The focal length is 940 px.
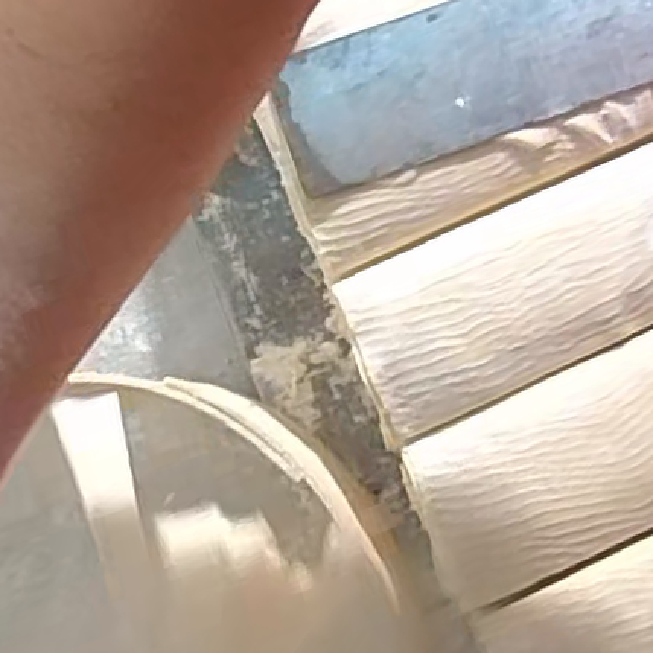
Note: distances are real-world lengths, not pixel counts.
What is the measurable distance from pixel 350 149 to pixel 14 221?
0.780 feet

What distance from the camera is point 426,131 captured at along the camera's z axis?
43.6cm

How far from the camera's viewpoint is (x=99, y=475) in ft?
1.210

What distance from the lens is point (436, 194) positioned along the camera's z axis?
43.7cm

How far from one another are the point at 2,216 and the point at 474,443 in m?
0.253

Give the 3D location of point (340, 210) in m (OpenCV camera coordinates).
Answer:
(0.007, -0.055, 0.441)

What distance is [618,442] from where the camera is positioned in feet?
1.330

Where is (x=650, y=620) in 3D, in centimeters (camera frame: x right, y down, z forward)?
(13.4, 12.0, 39.3)

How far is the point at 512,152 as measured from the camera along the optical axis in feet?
1.413

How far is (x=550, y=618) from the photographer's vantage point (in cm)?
40.4

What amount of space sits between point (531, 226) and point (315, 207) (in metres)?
0.101

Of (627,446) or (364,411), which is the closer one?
(627,446)

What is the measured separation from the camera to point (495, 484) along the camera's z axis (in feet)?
1.355

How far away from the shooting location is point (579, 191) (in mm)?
431

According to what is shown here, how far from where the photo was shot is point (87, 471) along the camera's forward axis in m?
0.368

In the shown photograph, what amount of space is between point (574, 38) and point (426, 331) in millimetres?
158

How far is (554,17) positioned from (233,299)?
0.757 feet

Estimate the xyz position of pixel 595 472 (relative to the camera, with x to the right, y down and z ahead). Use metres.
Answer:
(0.116, 0.062, 0.406)

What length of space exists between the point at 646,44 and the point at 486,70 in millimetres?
78

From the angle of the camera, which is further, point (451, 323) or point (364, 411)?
point (364, 411)
